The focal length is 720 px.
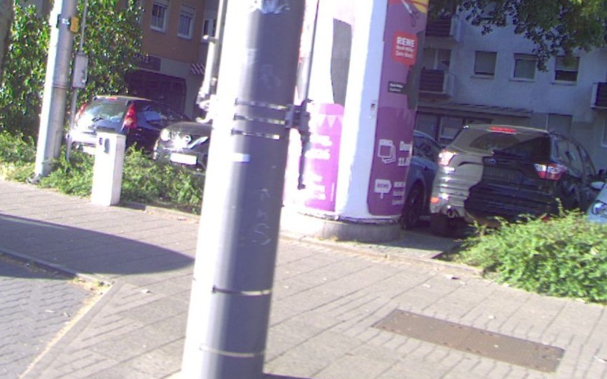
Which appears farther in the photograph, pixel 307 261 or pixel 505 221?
pixel 505 221

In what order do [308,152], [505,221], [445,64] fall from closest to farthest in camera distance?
[308,152] → [505,221] → [445,64]

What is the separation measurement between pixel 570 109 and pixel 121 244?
32.6 meters

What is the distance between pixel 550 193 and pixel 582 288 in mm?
2558

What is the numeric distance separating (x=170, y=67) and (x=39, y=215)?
90.1ft

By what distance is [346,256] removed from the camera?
7861mm

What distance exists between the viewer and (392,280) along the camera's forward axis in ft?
23.0

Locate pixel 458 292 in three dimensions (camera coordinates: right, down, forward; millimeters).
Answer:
(1402, 894, 6835)

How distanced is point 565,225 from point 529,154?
1.71m

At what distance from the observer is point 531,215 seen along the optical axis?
365 inches

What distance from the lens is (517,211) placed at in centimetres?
943

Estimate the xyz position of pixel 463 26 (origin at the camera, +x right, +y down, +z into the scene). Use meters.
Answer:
(8.34, -8.24, 38.17)

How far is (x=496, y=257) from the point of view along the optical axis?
24.8 feet

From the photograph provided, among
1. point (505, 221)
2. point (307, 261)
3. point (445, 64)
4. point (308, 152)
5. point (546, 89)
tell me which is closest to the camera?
point (308, 152)

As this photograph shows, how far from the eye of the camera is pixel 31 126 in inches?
558

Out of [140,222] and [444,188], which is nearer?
[140,222]

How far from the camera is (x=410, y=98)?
8.41 meters

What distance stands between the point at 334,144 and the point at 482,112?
30617 mm

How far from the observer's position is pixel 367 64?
26.5 ft

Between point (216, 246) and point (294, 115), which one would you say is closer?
point (294, 115)

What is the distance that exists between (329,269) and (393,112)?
2.09 m

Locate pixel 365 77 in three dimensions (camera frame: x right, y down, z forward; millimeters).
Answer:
(677, -1208, 8107)

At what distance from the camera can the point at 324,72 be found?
8.09m
